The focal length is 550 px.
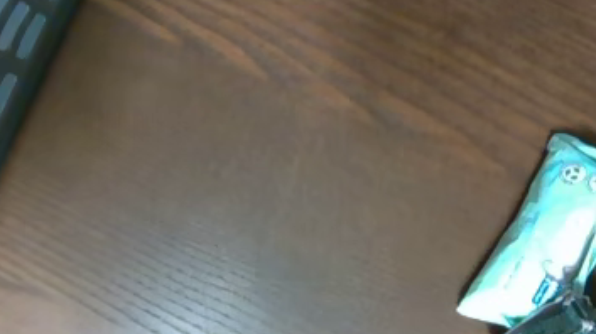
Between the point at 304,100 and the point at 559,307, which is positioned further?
the point at 304,100

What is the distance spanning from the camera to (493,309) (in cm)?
32.4

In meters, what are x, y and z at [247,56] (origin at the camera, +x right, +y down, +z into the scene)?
(-0.031, -0.068, 0.344)

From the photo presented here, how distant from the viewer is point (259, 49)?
344 millimetres

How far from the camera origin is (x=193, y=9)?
34.6 cm

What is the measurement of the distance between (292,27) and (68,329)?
0.774 ft

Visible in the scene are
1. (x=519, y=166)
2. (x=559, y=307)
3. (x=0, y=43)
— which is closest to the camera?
(x=0, y=43)

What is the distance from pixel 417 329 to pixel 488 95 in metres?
0.152

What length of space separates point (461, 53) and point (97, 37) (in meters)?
0.226

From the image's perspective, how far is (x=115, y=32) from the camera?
0.346 meters

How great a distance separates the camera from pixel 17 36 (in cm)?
28.4

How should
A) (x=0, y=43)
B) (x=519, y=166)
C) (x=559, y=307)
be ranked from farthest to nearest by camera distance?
(x=519, y=166)
(x=559, y=307)
(x=0, y=43)

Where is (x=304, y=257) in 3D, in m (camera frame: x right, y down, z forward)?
(0.004, 0.056, 0.339)

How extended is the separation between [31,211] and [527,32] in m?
0.328

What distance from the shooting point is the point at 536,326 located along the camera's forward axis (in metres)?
0.302

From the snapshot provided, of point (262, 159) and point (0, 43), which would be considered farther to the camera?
point (262, 159)

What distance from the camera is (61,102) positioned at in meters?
0.345

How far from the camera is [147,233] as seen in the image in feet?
1.119

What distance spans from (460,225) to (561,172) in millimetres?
65

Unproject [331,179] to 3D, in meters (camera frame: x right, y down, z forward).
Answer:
(0.021, 0.008, 0.340)

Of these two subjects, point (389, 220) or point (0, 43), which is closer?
point (0, 43)

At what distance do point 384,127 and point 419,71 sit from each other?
0.041 metres

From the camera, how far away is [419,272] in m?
0.338
